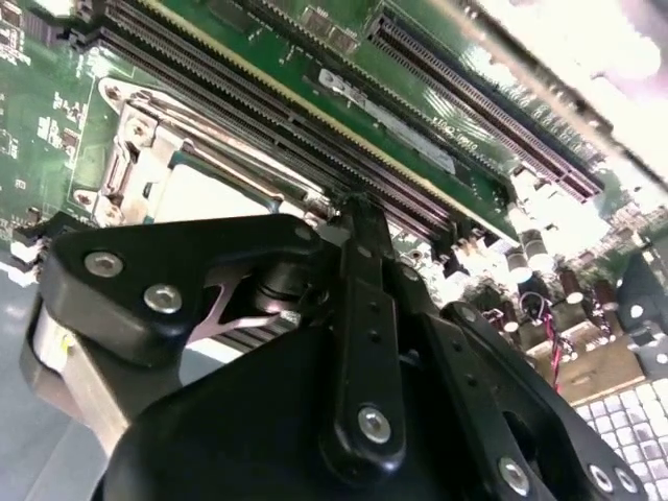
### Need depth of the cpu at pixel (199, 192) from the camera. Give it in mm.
approximately 153 mm

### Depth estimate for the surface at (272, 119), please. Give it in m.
approximately 0.134 m

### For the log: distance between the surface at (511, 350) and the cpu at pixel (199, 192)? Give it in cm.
approximately 11.6 cm

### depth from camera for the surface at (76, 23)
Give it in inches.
approximately 4.4 in

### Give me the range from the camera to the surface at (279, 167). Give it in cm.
approximately 14.9 cm

